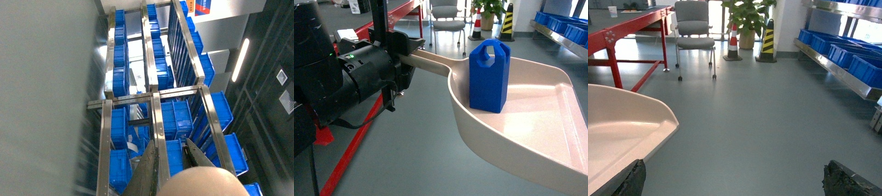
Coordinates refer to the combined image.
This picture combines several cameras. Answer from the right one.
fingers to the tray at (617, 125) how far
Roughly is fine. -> about 0.23 m
